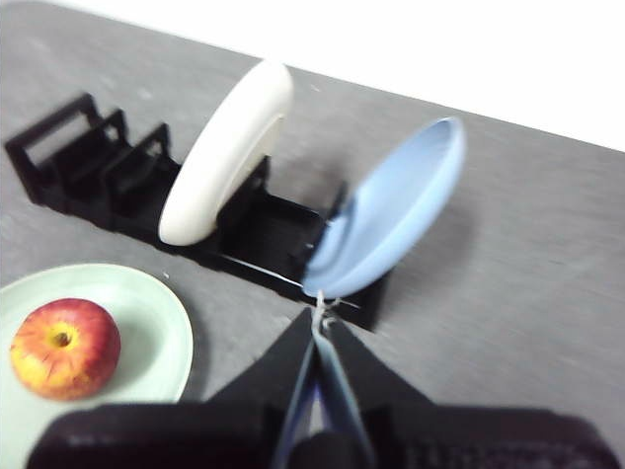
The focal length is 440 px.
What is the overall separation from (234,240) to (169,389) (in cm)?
16.9

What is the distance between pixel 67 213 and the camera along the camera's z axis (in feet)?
1.59

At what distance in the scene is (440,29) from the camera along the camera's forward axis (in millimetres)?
652

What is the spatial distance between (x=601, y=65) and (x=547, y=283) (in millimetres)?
345

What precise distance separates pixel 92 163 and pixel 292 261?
10.11 inches

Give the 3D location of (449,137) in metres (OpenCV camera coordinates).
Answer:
(0.112, -0.079, 0.364)

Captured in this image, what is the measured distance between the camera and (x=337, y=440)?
73 millimetres

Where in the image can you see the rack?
[95,165]

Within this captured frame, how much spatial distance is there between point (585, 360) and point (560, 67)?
0.42 metres

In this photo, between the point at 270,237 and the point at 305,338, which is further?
the point at 270,237

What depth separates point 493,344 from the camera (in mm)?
415

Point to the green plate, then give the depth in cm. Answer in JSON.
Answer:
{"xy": [152, 338], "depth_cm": 39.3}

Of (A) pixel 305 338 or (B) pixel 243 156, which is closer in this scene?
(A) pixel 305 338

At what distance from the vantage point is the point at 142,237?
46.7cm

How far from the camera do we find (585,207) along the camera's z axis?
0.56m

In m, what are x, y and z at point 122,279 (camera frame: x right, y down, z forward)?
(-0.174, 0.042, 0.413)

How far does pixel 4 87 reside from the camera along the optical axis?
25.68 inches

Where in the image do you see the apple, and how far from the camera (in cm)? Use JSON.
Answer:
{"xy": [63, 348], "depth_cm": 31.8}

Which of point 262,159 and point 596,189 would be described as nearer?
point 262,159

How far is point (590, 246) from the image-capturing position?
51.6cm
